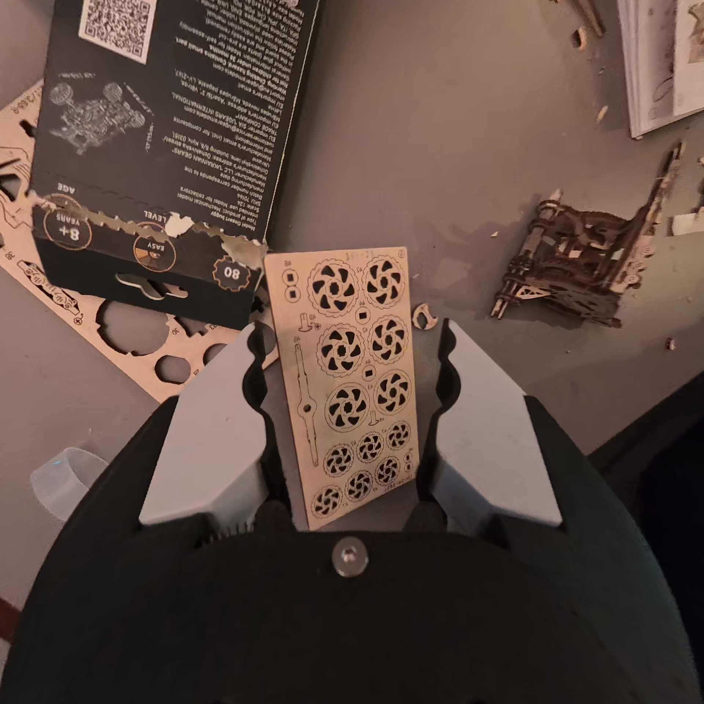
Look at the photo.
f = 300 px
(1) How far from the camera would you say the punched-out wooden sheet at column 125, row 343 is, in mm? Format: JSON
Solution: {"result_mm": 167}
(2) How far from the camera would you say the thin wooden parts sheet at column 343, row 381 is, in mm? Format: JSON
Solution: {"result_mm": 166}
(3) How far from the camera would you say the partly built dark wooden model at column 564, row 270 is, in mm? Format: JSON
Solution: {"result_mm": 184}
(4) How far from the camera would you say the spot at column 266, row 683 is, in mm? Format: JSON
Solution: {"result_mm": 37}
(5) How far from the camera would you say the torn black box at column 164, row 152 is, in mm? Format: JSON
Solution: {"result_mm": 130}
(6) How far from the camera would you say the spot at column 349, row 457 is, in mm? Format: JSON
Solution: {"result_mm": 184}
